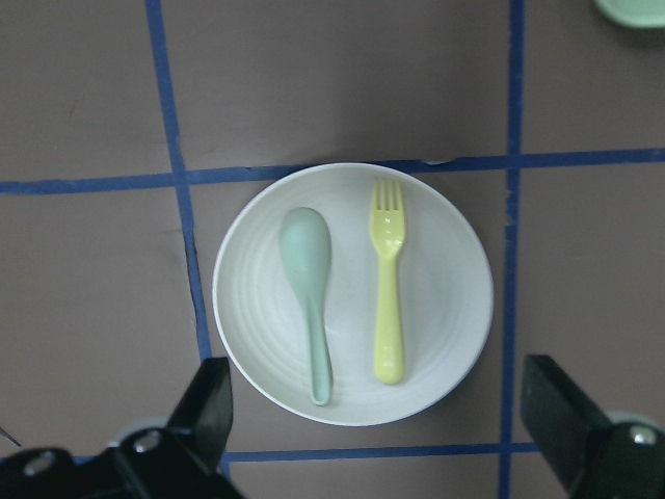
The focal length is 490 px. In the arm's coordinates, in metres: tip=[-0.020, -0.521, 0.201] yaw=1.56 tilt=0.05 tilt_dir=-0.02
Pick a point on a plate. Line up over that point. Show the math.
Plate: at (444, 267)
Spot straight below the gripper: (362, 227)
Gap right in the picture ~ 0.061 m
Gap up in the picture ~ -0.032 m
Picture right, in the arm's axes = (cos(yaw), sin(yaw)) = (cos(1.56), sin(1.56)) = (0.011, 1.000)
Picture up, in the arm's axes = (-sin(yaw), cos(yaw)) = (-1.000, 0.011)
Move = gap right * picture right + gap up * picture up = 0.061 * (0.011, 1.000) + (-0.032) * (-1.000, 0.011) = (0.033, 0.061) m
Target = tip + move = (-0.020, -0.521) + (0.033, 0.061) = (0.013, -0.460) m
Length of the move = sqrt(0.033**2 + 0.061**2) = 0.069 m
Lined up to begin with (within 0.02 m)? 0.069 >= 0.02, so no
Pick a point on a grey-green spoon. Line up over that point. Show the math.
Grey-green spoon: at (303, 236)
Spot straight below the gripper: (362, 227)
Gap right in the picture ~ -0.043 m
Gap up in the picture ~ -0.002 m
Picture right, in the arm's axes = (cos(yaw), sin(yaw)) = (cos(1.56), sin(1.56)) = (0.011, 1.000)
Picture up, in the arm's axes = (-sin(yaw), cos(yaw)) = (-1.000, 0.011)
Move = gap right * picture right + gap up * picture up = -0.043 * (0.011, 1.000) + (-0.002) * (-1.000, 0.011) = (0.002, -0.043) m
Target = tip + move = (-0.020, -0.521) + (0.002, -0.043) = (-0.018, -0.564) m
Length of the move = sqrt(0.002**2 + (-0.043)**2) = 0.043 m
Lined up to begin with (within 0.02 m)? 0.043 >= 0.02, so no
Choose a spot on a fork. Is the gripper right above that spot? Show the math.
Fork: at (387, 213)
Spot straight below the gripper: (362, 227)
Gap right in the picture ~ 0.017 m
Gap up in the picture ~ 0.012 m
Picture right, in the arm's axes = (cos(yaw), sin(yaw)) = (cos(1.56), sin(1.56)) = (0.011, 1.000)
Picture up, in the arm's axes = (-sin(yaw), cos(yaw)) = (-1.000, 0.011)
Move = gap right * picture right + gap up * picture up = 0.017 * (0.011, 1.000) + 0.012 * (-1.000, 0.011) = (-0.012, 0.017) m
Target = tip + move = (-0.020, -0.521) + (-0.012, 0.017) = (-0.032, -0.504) m
Length of the move = sqrt((-0.012)**2 + 0.017**2) = 0.021 m
Lined up (within 0.02 m)? 0.021 >= 0.02, so no
